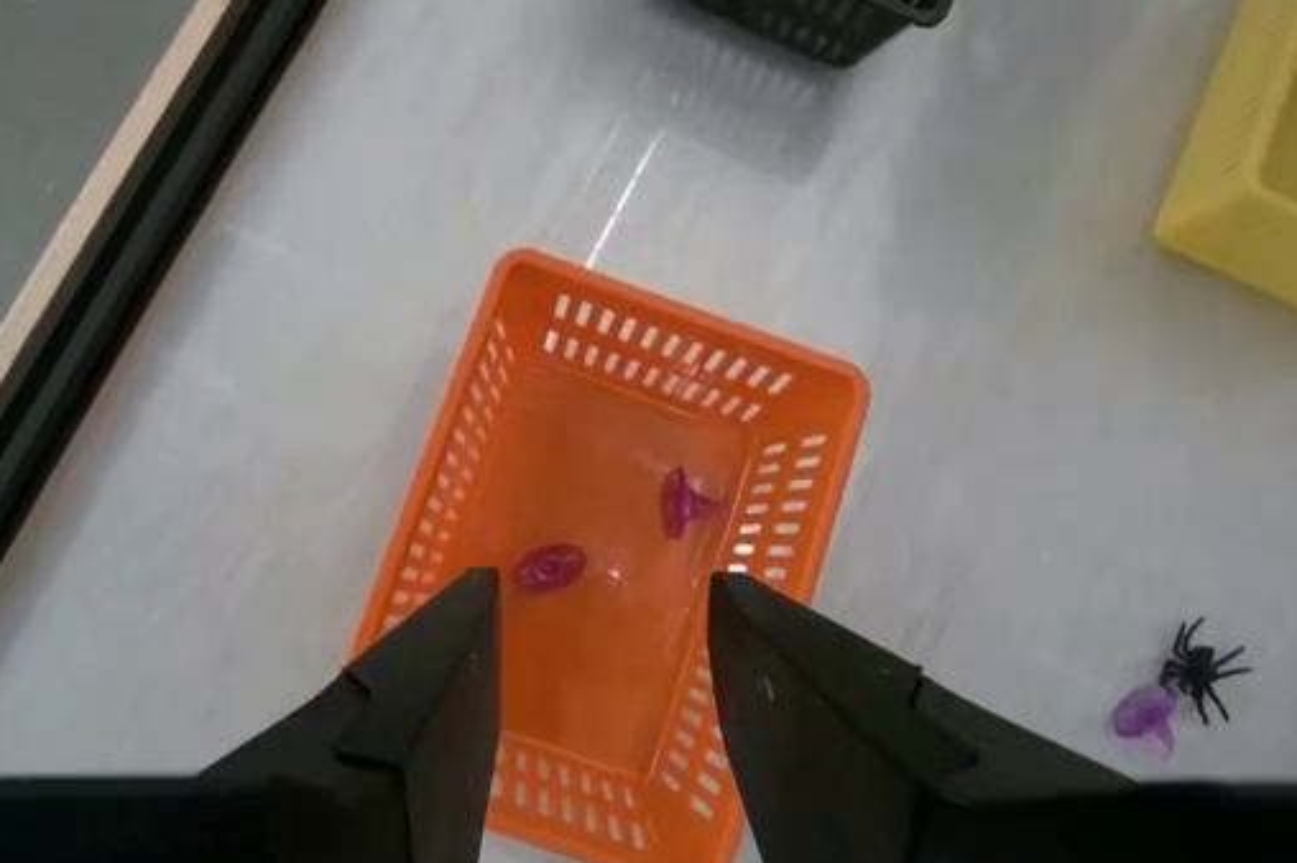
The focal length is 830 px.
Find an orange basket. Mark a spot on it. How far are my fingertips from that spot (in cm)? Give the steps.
Where the fingertips would meet: pixel (610, 608), depth ~ 11.0 cm
Orange basket: pixel (614, 389), depth ~ 28.6 cm
Forward = object depth - fingertip depth = 28.6 - 11.0 = 17.6 cm
Right of the fingertips ~ 1.8 cm
Down from the fingertips ~ -4.5 cm
Straight-line distance = sqrt(forward**2 + right**2 + down**2) = sqrt(17.6**2 + 1.8**2 + (-4.5)**2) = 18.3 cm
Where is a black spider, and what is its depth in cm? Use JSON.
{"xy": [1198, 670], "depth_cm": 28.5}
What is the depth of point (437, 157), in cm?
30.0
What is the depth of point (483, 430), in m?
0.271
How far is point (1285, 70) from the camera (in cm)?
25.8
